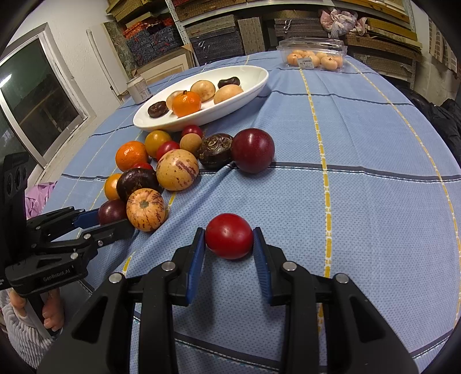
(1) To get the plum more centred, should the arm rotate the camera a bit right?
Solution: No.
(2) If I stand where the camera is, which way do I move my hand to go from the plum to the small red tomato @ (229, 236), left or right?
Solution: Right.
